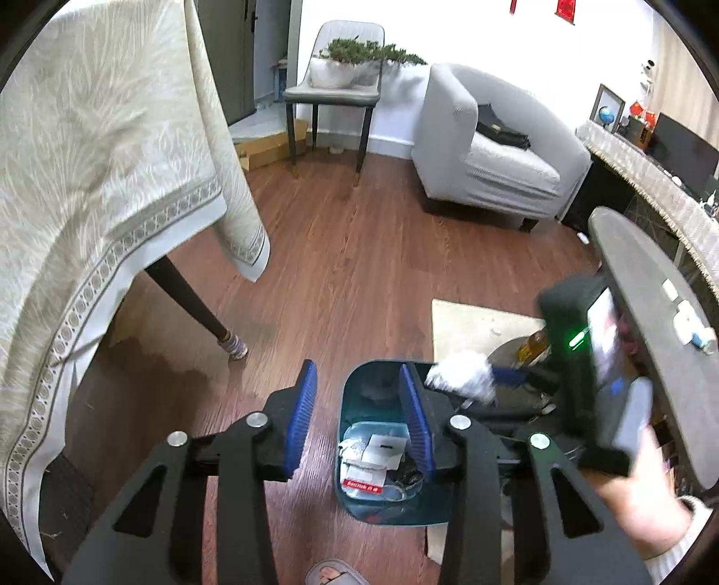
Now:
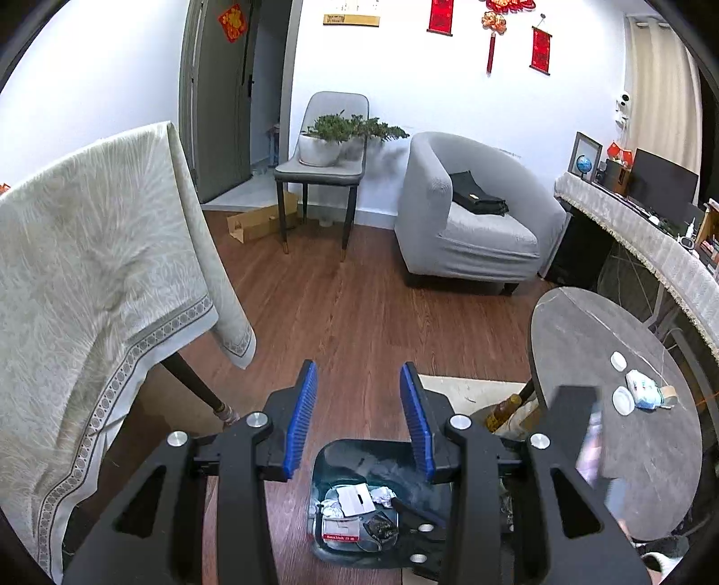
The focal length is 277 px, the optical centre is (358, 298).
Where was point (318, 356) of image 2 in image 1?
[333, 278]
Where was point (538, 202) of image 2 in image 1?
[561, 141]
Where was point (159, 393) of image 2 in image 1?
[158, 327]
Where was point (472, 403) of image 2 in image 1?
[497, 336]
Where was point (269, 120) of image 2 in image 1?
[274, 57]
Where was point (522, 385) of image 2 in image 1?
[545, 323]
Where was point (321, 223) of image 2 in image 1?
[332, 150]
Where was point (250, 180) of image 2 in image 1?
[254, 114]
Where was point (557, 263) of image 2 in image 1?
[575, 208]
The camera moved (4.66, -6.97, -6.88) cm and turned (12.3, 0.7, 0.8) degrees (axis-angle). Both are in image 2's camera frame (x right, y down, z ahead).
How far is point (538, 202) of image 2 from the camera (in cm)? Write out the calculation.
Match in image 1: (561, 141)
Lens distortion: too large to triangulate
Estimated depth ≈ 103.6 cm
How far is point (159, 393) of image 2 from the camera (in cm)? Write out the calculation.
Match in image 1: (158, 327)
Lens distortion: too large to triangulate
Estimated depth ≈ 67.8 cm
